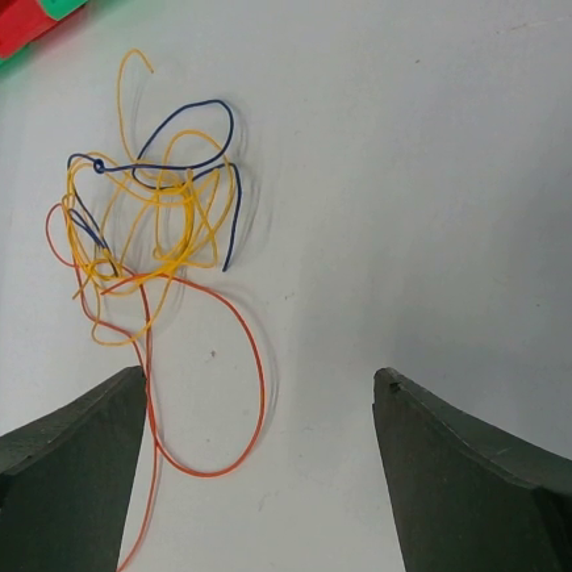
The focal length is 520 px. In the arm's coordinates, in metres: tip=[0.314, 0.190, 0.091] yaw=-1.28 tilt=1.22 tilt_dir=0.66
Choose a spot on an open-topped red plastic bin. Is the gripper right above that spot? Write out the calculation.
Open-topped red plastic bin: at (7, 25)
Where the gripper would land: (394, 385)
Gap right in the image ≈ -0.318 m
Gap up in the image ≈ 0.319 m
Image right, in the arm's axes = (cos(yaw), sin(yaw)) = (cos(-1.28), sin(-1.28)) = (0.287, -0.958)
Image up, in the arm's axes = (-sin(yaw), cos(yaw)) = (0.958, 0.287)
Move = gap right * image right + gap up * image up = -0.318 * (0.287, -0.958) + 0.319 * (0.958, 0.287) = (0.214, 0.396) m
New position = tip + move = (0.314, 0.190) + (0.214, 0.396) = (0.528, 0.586) m
Length of the move = sqrt(0.214^2 + 0.396^2) = 0.450 m
Lined up (within 0.02 m)? 0.450 >= 0.02, so no
